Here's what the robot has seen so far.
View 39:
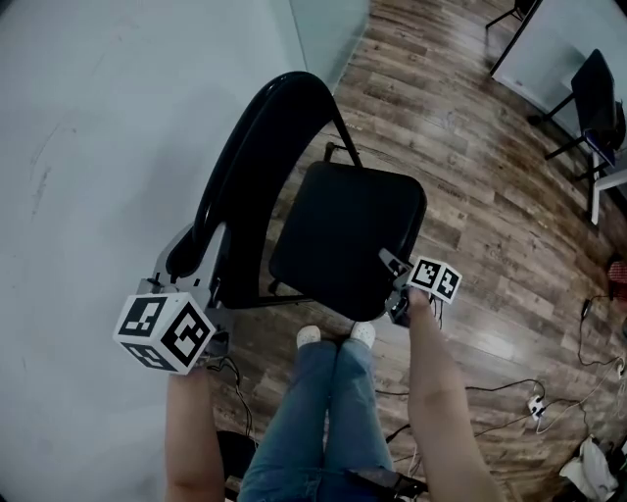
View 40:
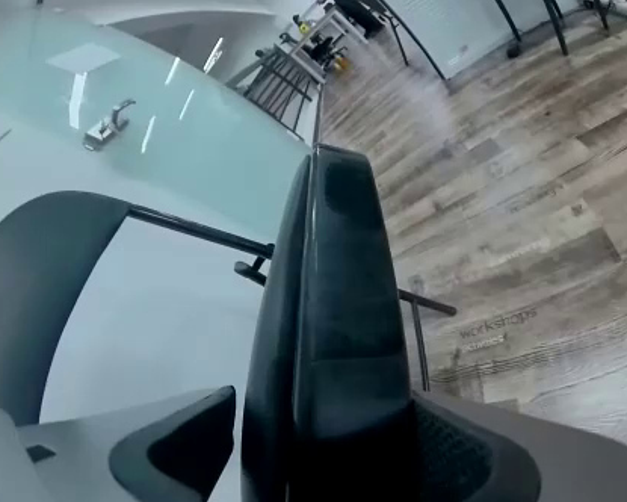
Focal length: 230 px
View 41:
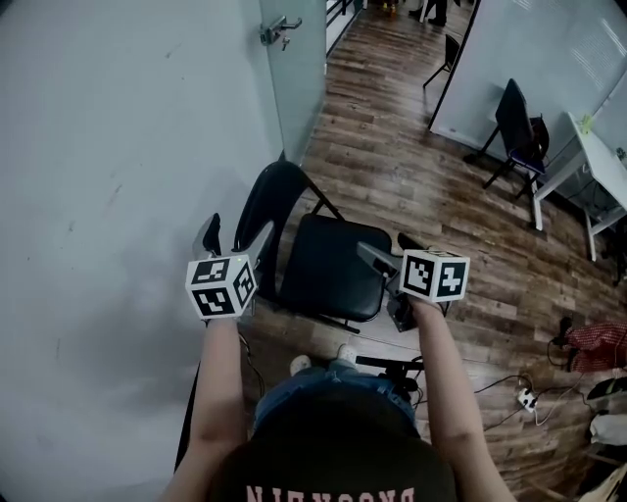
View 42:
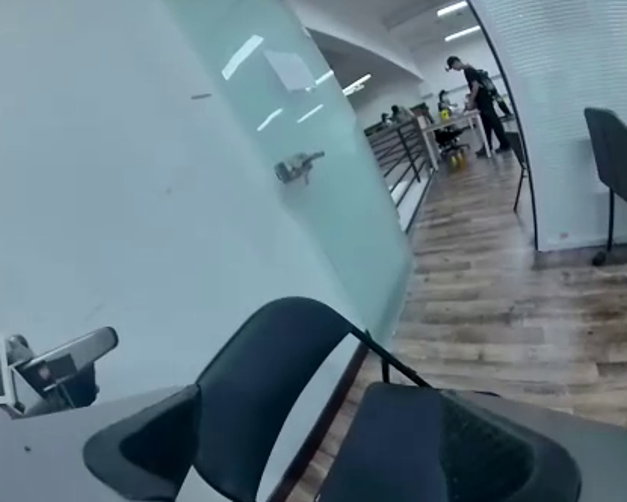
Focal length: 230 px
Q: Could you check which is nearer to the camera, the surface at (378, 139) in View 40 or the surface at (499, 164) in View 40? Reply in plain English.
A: It looks like the surface at (499, 164) in View 40 is nearer.
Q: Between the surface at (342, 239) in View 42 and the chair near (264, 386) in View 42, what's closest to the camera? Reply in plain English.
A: It's the chair near (264, 386) in View 42.
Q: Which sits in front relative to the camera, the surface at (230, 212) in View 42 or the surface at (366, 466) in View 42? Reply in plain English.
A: The surface at (366, 466) in View 42 is closest.
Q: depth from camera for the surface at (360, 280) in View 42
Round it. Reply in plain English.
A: Around 115 centimetres.
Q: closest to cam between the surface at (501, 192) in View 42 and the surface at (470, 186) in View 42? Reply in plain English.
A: The surface at (501, 192) in View 42, it seems.
